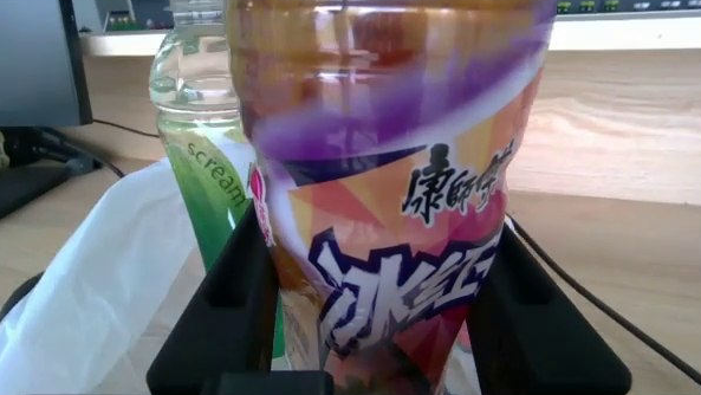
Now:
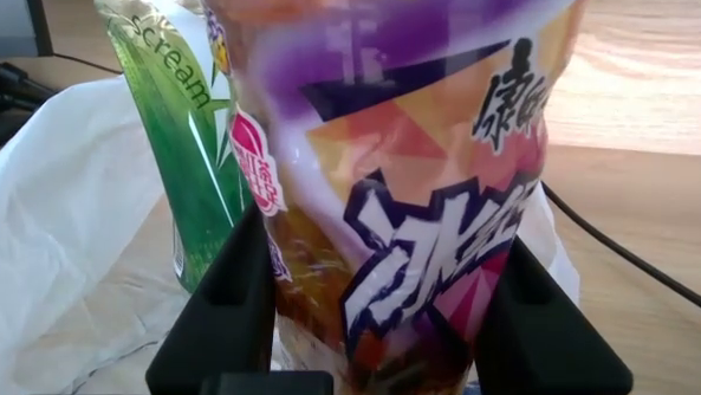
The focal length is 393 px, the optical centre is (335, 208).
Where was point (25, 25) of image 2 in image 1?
[72, 101]
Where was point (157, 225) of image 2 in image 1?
[189, 279]
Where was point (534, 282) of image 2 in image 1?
on the gripper
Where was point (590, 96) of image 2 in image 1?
[575, 151]
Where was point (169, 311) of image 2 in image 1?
hidden
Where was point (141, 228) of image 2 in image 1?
[173, 285]
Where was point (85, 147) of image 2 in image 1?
[133, 222]
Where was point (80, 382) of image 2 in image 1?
out of view
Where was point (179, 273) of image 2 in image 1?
hidden
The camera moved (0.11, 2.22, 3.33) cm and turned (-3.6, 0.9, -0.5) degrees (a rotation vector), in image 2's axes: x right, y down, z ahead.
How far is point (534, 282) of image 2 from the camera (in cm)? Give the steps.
In image 1: it moves with the camera, so can't triangulate
Depth: about 8.5 cm
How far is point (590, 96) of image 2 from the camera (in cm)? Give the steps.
In image 1: (575, 151)
Lens distortion: small
With the camera's turn undone = (575, 151) rotated by (3.6, -0.9, 0.5) degrees = (570, 128)
Shift in y = 128 - 96 = 32 px
Pixels from centre = 128 - 208 = -80 px
Depth = (focal length * move down - pixels from centre * move ahead) / shift = (393 * 2.22 - (-80) * 3.33) / 32 = (872.46 - (-266.4)) / 32 = 1138.86 / 32 = 35.6 cm
